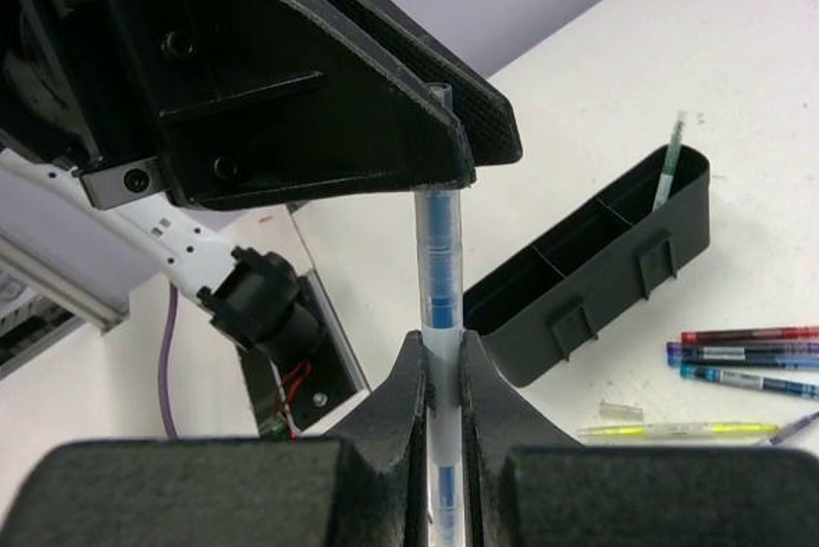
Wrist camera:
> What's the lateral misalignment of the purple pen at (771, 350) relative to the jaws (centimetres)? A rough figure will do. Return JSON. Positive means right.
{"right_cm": 25}
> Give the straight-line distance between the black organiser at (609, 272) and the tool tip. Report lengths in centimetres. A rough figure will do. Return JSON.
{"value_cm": 32}
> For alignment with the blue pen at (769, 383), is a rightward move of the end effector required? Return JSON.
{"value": true}
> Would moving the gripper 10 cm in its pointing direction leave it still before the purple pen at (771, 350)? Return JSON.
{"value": true}
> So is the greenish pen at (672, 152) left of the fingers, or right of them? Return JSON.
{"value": "right"}
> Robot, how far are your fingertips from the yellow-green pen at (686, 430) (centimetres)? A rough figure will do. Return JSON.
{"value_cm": 34}
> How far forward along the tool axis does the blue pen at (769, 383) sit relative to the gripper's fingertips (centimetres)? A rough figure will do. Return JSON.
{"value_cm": 11}
